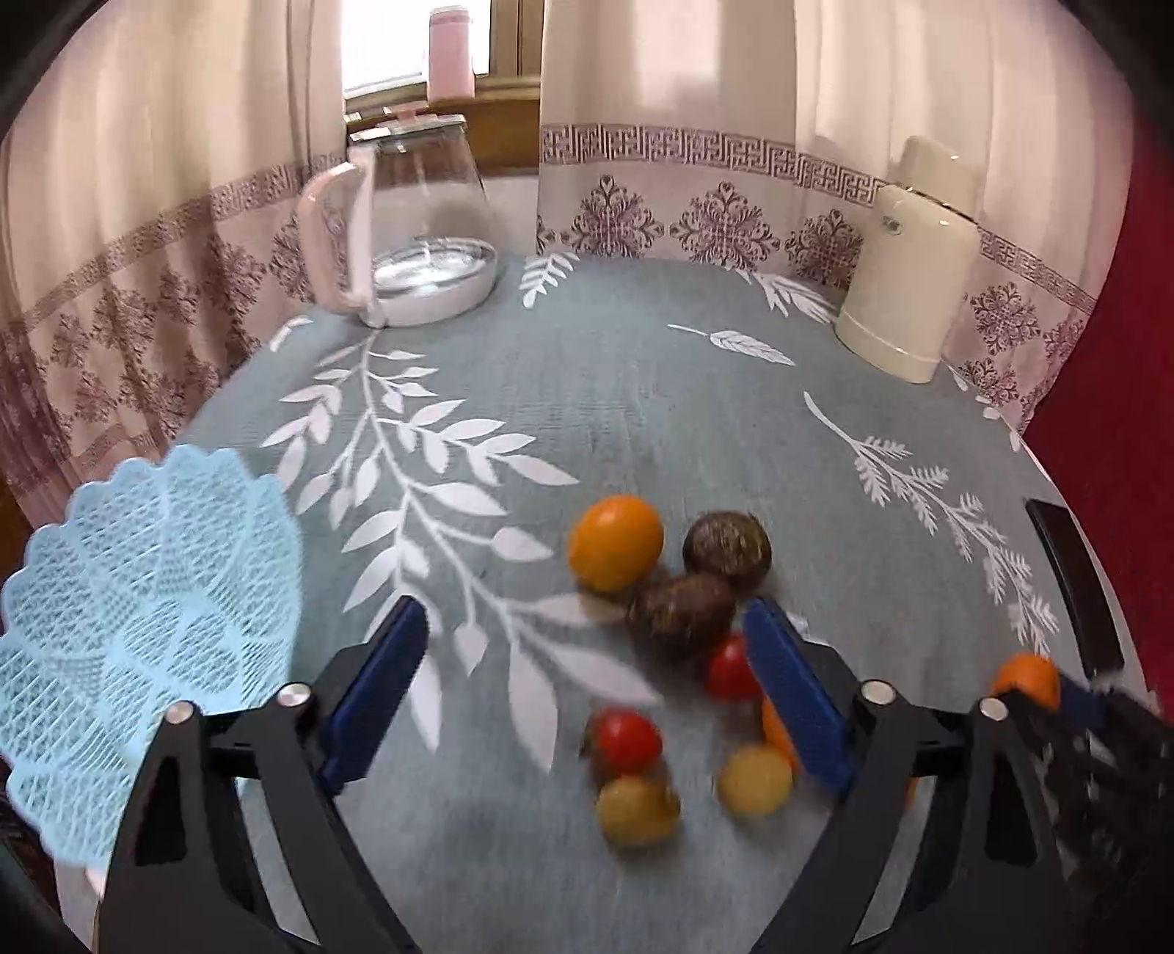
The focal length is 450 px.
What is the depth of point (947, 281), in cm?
28.8
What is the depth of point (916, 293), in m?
0.31
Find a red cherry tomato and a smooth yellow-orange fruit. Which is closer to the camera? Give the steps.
Red cherry tomato: at (731, 680), depth ≈ 14.9 cm
Smooth yellow-orange fruit: at (617, 541), depth ≈ 18.3 cm
Compare the depths: 14.9 < 18.3
Closer: red cherry tomato
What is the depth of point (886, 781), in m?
0.04
